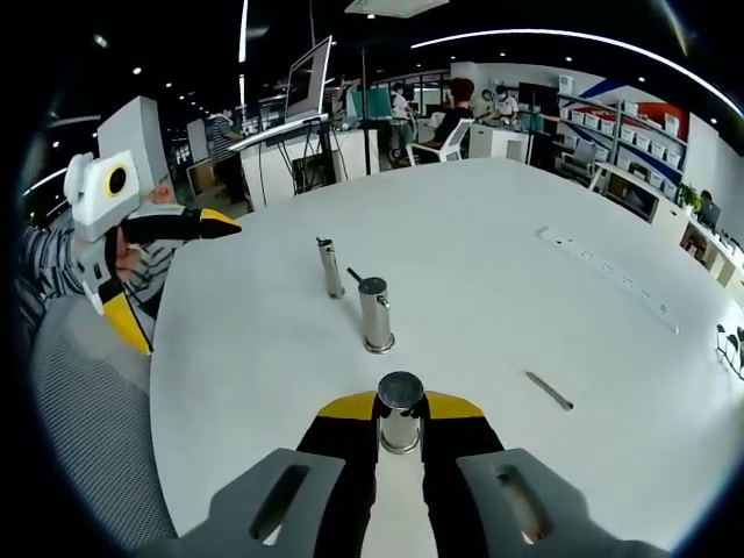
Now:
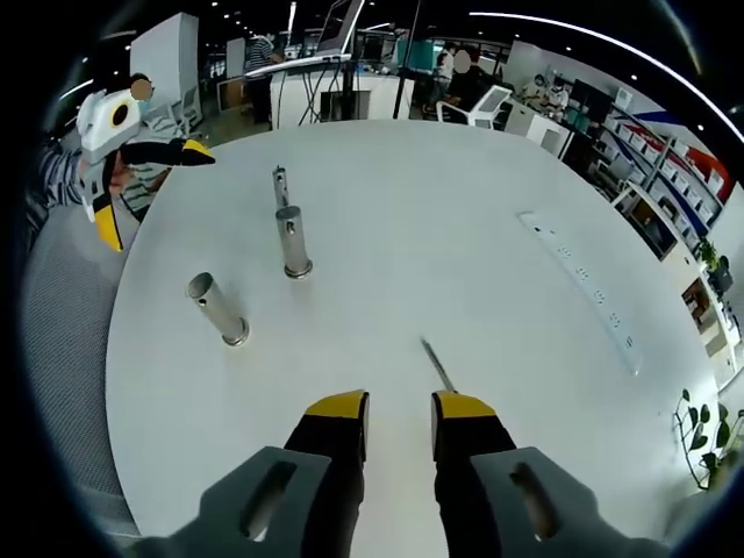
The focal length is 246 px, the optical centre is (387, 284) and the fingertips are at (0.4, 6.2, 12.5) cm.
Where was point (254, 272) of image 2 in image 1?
[324, 353]
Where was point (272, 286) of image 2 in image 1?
[357, 366]
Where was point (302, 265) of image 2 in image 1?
[386, 339]
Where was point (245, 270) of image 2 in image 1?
[312, 352]
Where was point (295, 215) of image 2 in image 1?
[383, 288]
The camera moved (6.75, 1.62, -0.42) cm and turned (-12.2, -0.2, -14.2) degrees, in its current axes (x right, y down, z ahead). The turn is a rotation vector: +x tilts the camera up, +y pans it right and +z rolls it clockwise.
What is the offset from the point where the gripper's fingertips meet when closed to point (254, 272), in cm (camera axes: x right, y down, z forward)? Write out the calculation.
Same point in image 1: (324, 353)
Lens distortion: too large to triangulate
Estimated depth ≈ 20.8 cm
Right of the camera ≈ -12.6 cm
Down from the camera ≈ -1.1 cm
Offset = (right, down, depth) − fingertips = (-12.6, -1.1, 20.8) − (0.4, 6.2, 12.5) = (-13.0, -7.3, 8.3) cm
Between the fingers? no
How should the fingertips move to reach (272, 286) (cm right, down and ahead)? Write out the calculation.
Same point in image 1: (357, 366)
Lens distortion: too large to triangulate
Estimated depth ≈ 20.2 cm
Right of the camera ≈ -10.2 cm
Down from the camera ≈ 0.2 cm
Offset = (right, down, depth) − fingertips = (-10.2, 0.2, 20.2) − (0.4, 6.2, 12.5) = (-10.6, -6.0, 7.7) cm
Between the fingers? no
